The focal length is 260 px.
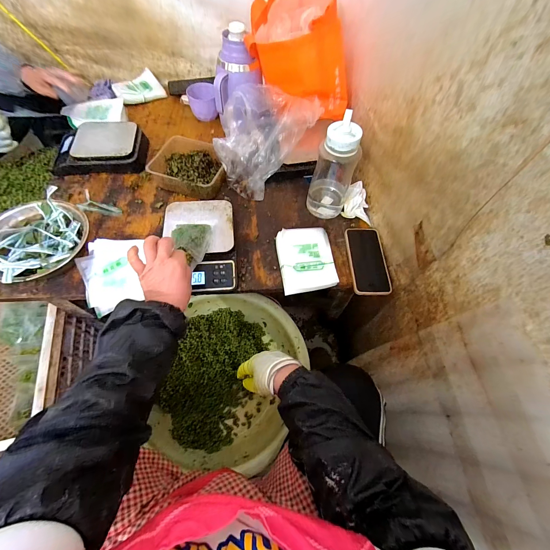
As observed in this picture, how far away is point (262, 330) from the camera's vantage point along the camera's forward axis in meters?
0.688

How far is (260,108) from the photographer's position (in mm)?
497

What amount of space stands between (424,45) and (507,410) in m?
0.557

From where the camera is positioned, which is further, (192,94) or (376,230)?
(192,94)

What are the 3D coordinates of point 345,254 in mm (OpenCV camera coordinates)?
(163, -46, 588)

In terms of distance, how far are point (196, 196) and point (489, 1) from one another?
582 mm

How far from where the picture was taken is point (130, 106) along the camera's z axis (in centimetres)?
79.8

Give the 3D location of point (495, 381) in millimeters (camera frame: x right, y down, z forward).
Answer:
(277, 134, 321)

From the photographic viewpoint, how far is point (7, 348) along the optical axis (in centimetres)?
66.0

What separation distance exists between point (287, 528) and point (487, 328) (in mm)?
328

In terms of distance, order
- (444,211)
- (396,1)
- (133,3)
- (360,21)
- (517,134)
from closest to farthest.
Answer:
1. (517,134)
2. (444,211)
3. (396,1)
4. (360,21)
5. (133,3)

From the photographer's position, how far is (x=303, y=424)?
357 mm

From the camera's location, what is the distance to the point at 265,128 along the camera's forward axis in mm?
522

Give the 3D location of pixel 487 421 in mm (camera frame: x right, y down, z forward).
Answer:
(279, 192, 335)

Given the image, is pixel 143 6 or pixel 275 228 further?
pixel 143 6

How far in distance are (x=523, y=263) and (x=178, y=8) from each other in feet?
3.354

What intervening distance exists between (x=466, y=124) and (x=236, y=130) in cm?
42.7

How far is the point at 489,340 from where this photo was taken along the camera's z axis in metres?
0.329

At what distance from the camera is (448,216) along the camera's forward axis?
0.398 meters

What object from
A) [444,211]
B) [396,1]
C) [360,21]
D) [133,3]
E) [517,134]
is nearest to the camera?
[517,134]

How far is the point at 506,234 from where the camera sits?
0.310m

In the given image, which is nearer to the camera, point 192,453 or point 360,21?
point 192,453

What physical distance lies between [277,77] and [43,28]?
0.711 metres
